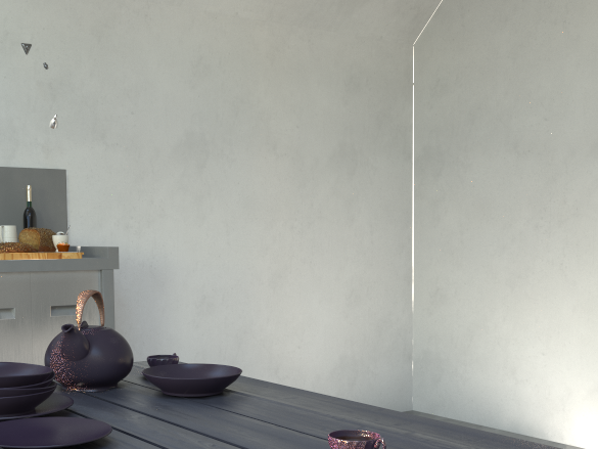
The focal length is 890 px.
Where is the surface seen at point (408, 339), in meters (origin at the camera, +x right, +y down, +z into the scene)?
(0.70, 0.75, 5.85)

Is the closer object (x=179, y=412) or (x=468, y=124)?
(x=179, y=412)

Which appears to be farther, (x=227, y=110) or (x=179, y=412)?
(x=227, y=110)

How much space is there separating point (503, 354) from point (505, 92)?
1.51 m

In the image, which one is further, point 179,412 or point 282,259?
point 282,259

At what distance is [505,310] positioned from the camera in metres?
5.29

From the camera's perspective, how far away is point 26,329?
3695 millimetres

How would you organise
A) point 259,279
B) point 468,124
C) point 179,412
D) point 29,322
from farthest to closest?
point 468,124
point 259,279
point 29,322
point 179,412

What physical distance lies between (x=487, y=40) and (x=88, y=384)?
13.3 ft

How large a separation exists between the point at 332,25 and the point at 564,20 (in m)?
1.30

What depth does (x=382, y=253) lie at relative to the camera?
5715mm

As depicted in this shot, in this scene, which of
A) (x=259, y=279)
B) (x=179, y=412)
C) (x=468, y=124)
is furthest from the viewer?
(x=468, y=124)

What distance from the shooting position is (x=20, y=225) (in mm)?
4238

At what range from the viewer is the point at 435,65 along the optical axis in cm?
574

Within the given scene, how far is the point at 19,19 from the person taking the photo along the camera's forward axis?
4.28 m

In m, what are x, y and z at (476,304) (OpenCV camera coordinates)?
(1.06, 0.48, 5.46)

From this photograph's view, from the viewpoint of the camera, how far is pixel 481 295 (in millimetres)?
5431

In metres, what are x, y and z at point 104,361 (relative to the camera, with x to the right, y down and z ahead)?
(-0.45, 0.31, 1.99)

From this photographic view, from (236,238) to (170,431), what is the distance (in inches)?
135

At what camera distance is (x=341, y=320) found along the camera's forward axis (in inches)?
217

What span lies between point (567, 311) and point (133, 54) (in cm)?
269

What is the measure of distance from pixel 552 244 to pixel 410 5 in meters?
1.70

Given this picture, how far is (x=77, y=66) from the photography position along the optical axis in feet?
14.6
